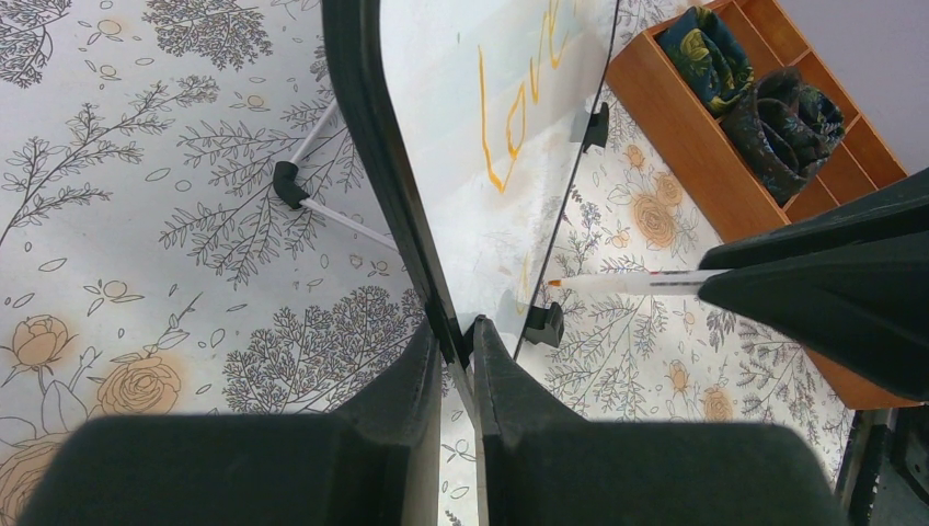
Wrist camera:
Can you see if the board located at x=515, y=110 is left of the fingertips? No
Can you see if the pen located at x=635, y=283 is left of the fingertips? No
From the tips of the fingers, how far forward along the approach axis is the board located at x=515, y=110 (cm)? Around 4.5 cm
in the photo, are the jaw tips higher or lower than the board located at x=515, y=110 Lower
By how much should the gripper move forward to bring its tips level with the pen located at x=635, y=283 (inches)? Around 1.7 in
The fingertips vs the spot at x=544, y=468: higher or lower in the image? Higher
